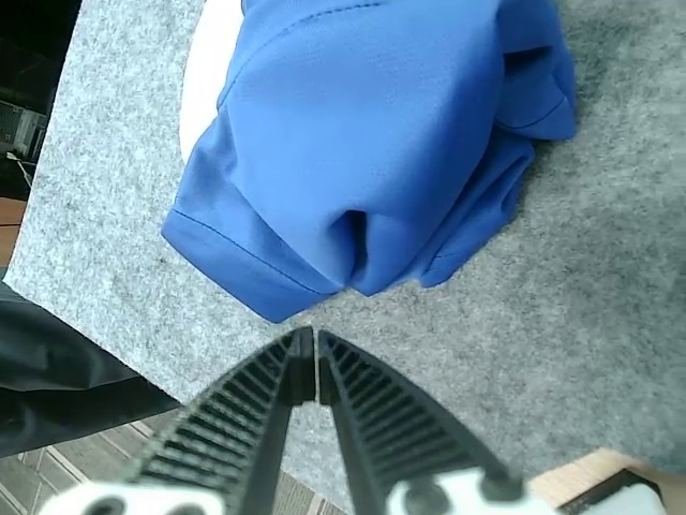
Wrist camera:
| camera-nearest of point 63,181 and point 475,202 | point 475,202 |
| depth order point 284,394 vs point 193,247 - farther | point 193,247 |
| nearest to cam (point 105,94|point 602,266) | point 602,266 |
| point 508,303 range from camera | 22.5 cm |
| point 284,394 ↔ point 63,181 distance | 34.1 cm |
